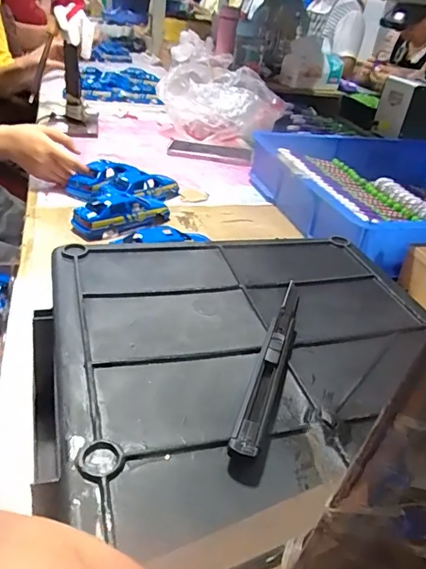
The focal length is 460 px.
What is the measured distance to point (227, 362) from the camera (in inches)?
11.32

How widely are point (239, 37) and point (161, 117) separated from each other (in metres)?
0.421

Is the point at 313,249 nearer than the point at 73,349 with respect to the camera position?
No

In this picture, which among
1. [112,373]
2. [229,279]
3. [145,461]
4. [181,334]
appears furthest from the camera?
[229,279]

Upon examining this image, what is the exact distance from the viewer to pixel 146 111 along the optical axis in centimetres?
113.7

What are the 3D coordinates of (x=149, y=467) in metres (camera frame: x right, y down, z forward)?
(-0.030, 0.087, 0.221)

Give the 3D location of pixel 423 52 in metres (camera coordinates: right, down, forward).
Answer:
(0.882, -0.970, 1.921)

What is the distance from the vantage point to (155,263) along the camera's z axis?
36.8cm

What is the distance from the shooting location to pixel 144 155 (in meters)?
0.918

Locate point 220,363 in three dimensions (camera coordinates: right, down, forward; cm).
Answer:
(0.5, 4.9, 28.6)

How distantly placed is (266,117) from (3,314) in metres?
0.661

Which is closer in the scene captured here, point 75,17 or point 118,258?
point 118,258

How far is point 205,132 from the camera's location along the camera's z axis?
98.0 centimetres

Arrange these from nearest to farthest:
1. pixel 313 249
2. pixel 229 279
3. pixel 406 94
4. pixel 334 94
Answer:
pixel 229 279 → pixel 313 249 → pixel 406 94 → pixel 334 94

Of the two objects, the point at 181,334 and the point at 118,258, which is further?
the point at 118,258

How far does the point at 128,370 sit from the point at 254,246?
0.190 metres

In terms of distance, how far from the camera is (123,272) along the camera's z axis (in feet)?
1.167

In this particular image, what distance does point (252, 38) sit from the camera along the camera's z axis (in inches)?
50.26

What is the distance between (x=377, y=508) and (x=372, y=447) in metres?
0.020

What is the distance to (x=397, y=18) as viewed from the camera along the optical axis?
181.6 cm

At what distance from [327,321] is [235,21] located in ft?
4.108

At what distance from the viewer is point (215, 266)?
14.67 inches

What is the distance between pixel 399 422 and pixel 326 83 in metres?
1.492
